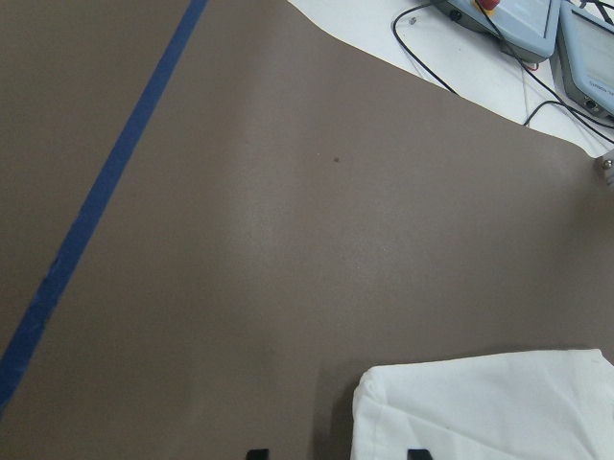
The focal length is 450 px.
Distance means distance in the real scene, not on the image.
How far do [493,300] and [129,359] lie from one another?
222 mm

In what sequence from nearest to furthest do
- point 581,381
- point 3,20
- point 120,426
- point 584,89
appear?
point 120,426 → point 3,20 → point 581,381 → point 584,89

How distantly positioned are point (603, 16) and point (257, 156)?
848 millimetres

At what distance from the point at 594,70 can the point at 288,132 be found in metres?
0.601

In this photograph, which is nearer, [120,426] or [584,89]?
[120,426]

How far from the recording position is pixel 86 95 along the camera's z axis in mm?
248

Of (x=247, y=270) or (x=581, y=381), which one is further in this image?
(x=581, y=381)

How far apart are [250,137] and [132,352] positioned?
0.469 feet

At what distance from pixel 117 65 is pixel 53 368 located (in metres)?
0.175

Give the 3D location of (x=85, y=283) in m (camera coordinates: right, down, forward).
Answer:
(-0.102, 0.023, 0.205)

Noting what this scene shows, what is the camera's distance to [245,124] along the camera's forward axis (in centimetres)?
28.0

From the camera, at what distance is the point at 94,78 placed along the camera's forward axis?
25.4 cm

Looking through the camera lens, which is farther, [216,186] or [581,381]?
[581,381]

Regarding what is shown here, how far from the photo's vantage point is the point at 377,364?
9.55 inches

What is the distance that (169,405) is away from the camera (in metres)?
0.196

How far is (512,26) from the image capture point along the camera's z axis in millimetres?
620

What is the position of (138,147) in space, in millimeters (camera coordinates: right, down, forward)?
(-93, -47, 245)

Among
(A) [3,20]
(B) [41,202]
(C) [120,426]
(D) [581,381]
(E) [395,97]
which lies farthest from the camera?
(E) [395,97]

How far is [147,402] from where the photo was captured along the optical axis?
193 millimetres

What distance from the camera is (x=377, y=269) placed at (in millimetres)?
268

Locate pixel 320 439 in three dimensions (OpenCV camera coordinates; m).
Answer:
(0.006, 0.099, 0.213)

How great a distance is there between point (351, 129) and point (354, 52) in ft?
0.264

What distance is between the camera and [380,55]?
53.8 cm
